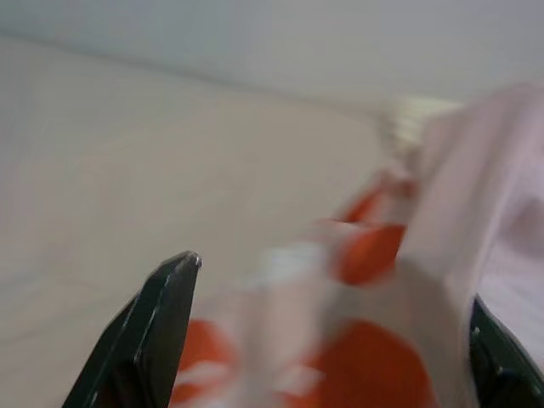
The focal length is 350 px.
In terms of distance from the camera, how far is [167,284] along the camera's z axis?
8.6 cm

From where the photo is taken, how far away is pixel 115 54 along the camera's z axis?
0.88 meters

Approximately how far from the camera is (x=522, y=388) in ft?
0.23

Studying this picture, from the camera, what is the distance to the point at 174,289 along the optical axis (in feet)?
0.30

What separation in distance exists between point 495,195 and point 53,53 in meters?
1.07

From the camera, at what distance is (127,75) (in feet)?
2.84

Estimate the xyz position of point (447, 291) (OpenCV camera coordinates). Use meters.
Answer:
(0.039, 0.020, 0.077)

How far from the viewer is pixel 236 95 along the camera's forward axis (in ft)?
2.84

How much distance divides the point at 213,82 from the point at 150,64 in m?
0.17

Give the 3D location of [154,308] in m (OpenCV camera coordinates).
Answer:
(-0.028, 0.024, 0.080)

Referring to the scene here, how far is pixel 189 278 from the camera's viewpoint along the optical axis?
0.343 feet

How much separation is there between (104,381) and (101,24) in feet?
3.30

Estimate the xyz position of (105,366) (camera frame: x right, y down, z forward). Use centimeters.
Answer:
(-3.3, 3.2, 6.8)

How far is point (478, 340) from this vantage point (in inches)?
2.98

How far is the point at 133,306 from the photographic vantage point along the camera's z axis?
3.19 inches

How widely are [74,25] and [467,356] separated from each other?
1.07 meters
